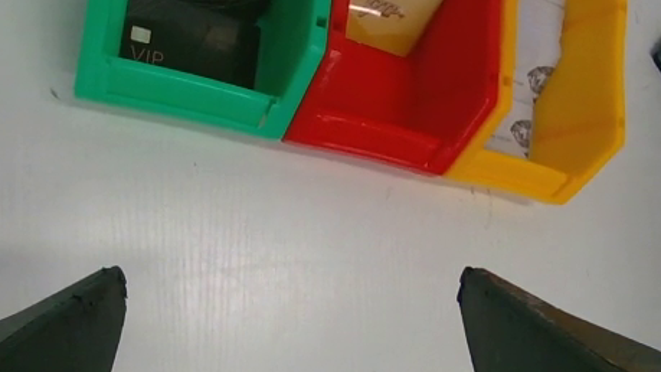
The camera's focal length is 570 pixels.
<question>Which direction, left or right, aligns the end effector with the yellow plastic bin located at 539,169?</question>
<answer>Right</answer>
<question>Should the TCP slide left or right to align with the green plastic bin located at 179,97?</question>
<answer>Left</answer>
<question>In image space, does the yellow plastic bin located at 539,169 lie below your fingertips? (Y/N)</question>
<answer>N</answer>
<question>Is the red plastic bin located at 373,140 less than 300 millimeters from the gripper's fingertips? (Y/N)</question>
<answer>Y</answer>
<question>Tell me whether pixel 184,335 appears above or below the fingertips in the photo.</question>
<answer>Below</answer>
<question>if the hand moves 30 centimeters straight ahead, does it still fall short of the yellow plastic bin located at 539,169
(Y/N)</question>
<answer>N</answer>
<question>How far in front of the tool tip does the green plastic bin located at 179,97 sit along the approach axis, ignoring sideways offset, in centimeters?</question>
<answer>Roughly 16.2 centimeters</answer>
